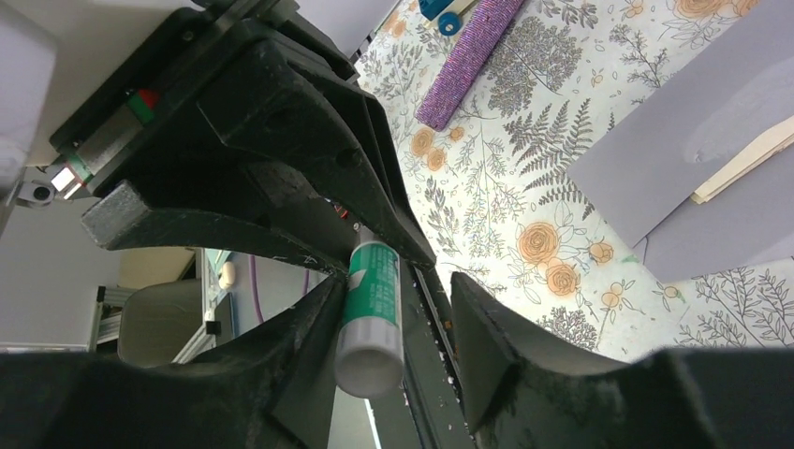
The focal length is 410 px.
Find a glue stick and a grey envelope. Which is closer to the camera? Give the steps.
Glue stick: pixel (368, 364), depth ~ 10.9 cm
Grey envelope: pixel (726, 98), depth ~ 29.1 cm
Comparison: 10.9 < 29.1
Closer to the camera: glue stick
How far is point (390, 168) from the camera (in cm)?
18.5
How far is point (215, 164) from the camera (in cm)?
13.1
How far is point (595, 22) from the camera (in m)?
0.38
